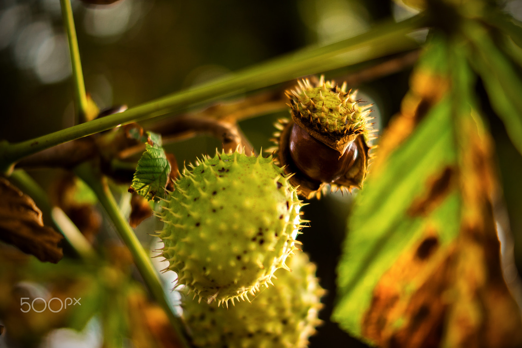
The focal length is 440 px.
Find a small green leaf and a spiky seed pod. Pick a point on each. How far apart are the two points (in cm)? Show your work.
Small green leaf: pixel (151, 173), depth ≈ 14.6 cm
Spiky seed pod: pixel (229, 226), depth ≈ 14.3 cm
Difference across the image ≈ 3.2 cm
Depth difference = 14.6 − 14.3 = 0.3 cm
Total distance = √(difference across the image² + depth difference²) = √(3.2² + 0.3²) = 3.2 cm
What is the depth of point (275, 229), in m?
0.14
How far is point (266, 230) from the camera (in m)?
0.14
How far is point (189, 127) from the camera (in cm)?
17.9
